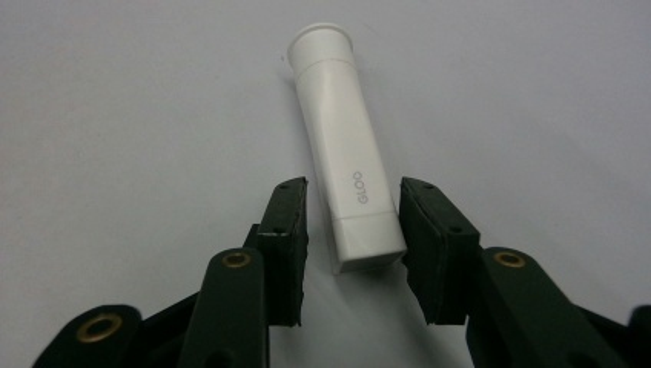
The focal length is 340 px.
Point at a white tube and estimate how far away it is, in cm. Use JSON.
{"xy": [343, 144], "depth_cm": 9.1}
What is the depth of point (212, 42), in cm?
15.6
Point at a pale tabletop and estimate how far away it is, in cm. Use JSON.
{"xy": [115, 115], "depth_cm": 13.3}
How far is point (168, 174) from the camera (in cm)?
12.1
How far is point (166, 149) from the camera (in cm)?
12.6
